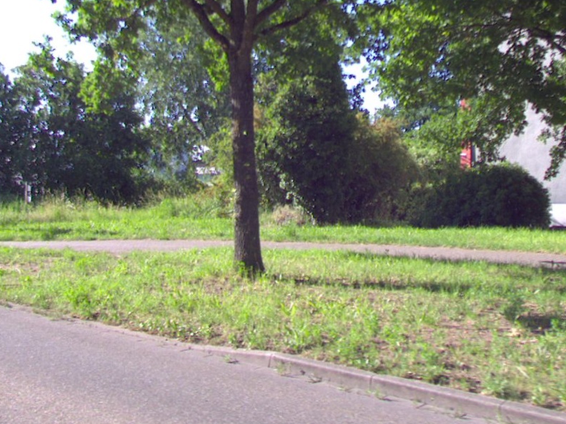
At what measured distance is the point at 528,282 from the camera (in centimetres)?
955

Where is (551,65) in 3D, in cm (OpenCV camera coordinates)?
(447, -238, 1185)

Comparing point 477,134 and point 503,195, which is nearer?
point 477,134

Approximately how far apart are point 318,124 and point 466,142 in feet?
14.2

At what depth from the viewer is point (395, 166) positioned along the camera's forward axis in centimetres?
2729

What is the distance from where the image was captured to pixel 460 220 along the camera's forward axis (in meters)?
20.8

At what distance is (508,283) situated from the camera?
9577mm

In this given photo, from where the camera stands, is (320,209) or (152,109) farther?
(152,109)

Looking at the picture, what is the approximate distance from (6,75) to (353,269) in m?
36.2

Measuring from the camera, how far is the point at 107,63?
14023 mm

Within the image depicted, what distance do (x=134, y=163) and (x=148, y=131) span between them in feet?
7.65

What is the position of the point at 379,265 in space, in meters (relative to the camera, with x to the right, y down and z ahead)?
(1.51, 0.80, 11.28)

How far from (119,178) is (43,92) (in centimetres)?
709

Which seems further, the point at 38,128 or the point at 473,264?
the point at 38,128

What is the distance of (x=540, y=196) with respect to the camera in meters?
21.0

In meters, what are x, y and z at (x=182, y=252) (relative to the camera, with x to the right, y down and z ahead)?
(-1.90, 0.74, 13.43)

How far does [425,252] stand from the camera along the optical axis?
45.0 feet

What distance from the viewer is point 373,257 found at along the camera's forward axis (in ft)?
41.7

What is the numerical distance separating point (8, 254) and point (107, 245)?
265 cm

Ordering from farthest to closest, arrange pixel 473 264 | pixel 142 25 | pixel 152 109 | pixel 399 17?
pixel 152 109, pixel 399 17, pixel 142 25, pixel 473 264

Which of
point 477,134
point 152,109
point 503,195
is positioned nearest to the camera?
point 477,134

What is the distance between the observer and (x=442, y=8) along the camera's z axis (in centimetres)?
1330

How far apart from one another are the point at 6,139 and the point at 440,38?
104 feet
